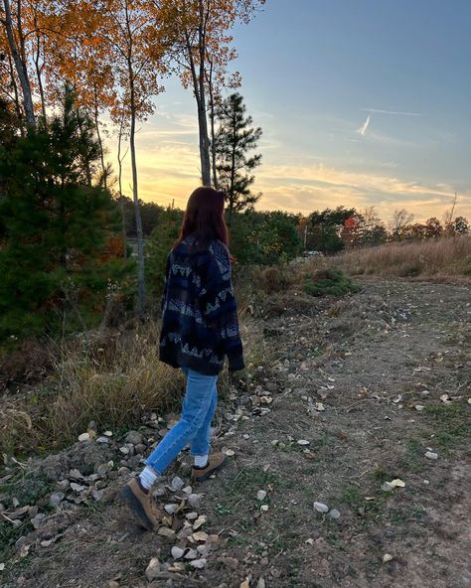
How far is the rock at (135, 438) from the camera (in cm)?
286.3
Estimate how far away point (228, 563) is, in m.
1.79
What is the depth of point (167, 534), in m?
1.97
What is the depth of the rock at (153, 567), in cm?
174.8
